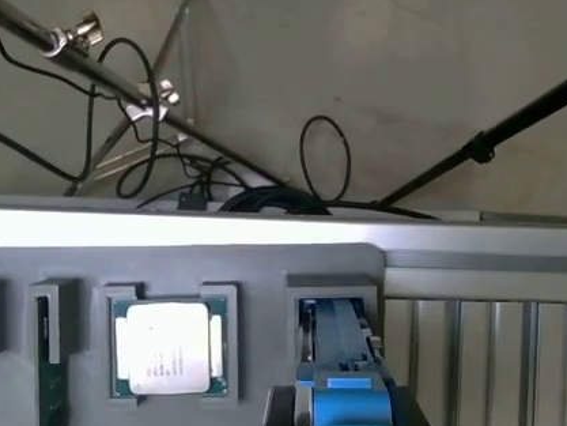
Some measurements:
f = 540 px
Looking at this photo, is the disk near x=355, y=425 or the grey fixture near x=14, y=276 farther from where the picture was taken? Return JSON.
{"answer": "grey fixture"}

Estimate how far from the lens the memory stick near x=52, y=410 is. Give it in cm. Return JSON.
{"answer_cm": 25.7}

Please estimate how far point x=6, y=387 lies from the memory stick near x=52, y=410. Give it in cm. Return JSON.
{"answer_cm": 2.7}

